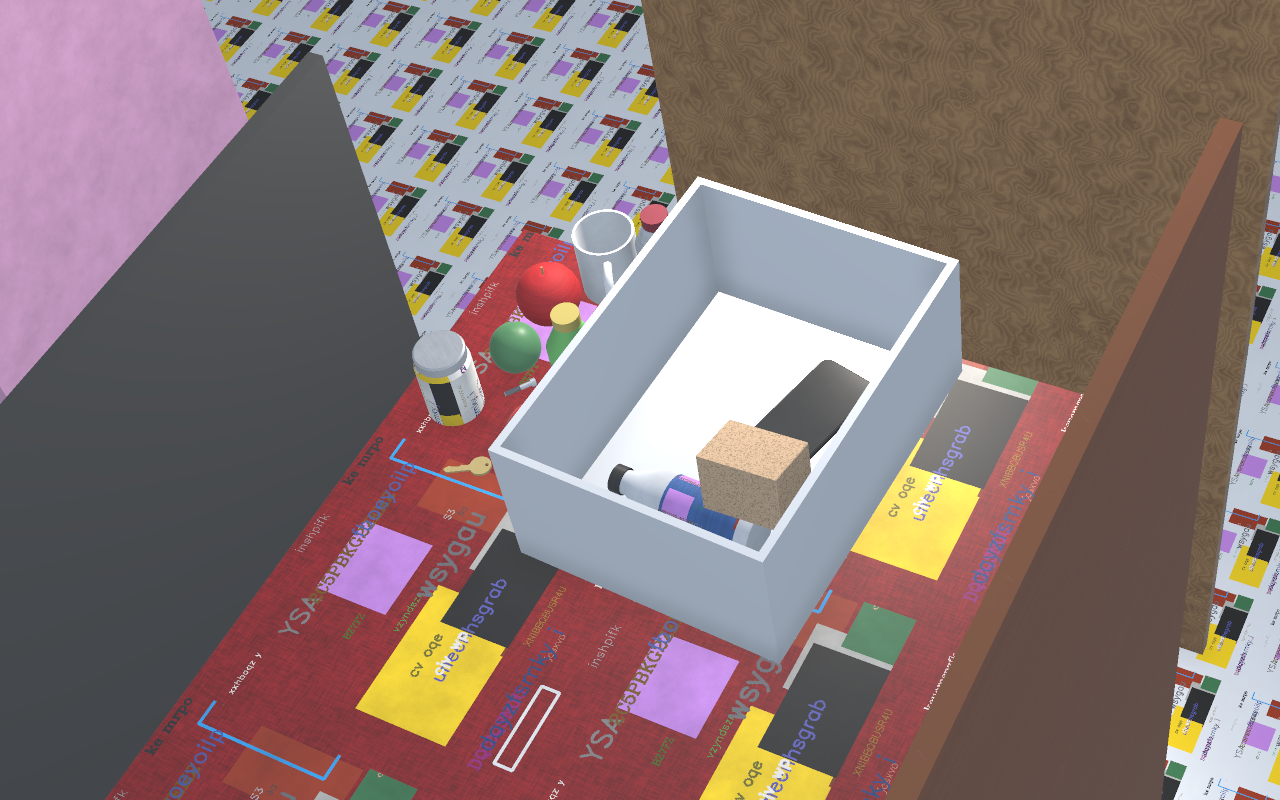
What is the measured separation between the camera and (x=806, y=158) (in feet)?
8.235

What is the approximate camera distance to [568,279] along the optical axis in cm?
217.9

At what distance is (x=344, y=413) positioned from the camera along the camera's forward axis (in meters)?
2.539

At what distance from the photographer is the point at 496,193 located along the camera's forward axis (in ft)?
12.261

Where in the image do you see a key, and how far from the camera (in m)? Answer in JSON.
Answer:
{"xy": [474, 467], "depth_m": 2.099}

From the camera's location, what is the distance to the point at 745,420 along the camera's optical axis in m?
2.088

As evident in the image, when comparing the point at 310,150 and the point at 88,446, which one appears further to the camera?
the point at 310,150

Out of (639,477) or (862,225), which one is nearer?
(639,477)

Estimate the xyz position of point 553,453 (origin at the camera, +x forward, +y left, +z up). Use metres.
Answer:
(1.995, 0.087, -0.054)

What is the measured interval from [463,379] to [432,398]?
1.66 inches

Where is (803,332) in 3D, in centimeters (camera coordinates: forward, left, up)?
(215.4, -17.7, 7.3)

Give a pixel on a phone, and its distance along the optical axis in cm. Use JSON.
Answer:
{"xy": [816, 405], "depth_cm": 207.6}

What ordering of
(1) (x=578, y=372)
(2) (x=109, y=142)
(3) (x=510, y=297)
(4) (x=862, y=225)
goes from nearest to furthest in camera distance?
1. (1) (x=578, y=372)
2. (3) (x=510, y=297)
3. (4) (x=862, y=225)
4. (2) (x=109, y=142)

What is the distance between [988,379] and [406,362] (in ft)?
2.872

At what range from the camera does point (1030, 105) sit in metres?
2.256

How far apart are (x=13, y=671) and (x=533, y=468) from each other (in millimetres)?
648

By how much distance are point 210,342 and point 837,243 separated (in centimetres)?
72.4

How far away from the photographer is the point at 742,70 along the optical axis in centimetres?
244.5

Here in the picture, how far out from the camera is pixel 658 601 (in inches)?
76.29
